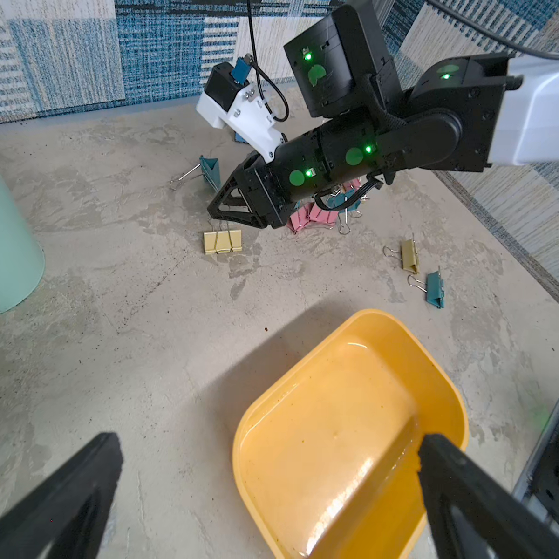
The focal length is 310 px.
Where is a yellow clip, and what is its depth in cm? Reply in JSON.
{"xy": [220, 241], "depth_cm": 41.7}
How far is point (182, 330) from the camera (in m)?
0.352
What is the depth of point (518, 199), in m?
0.615
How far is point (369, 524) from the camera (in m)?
0.302
